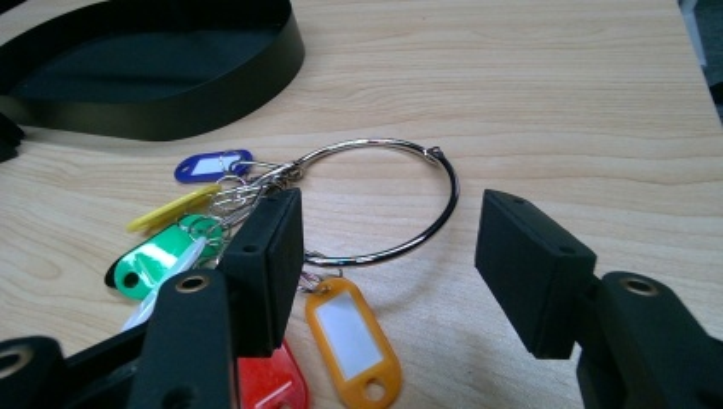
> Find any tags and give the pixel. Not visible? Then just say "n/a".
<350, 333>
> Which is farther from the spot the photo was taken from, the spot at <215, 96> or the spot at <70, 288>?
the spot at <215, 96>
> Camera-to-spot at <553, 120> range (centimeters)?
18.1 cm
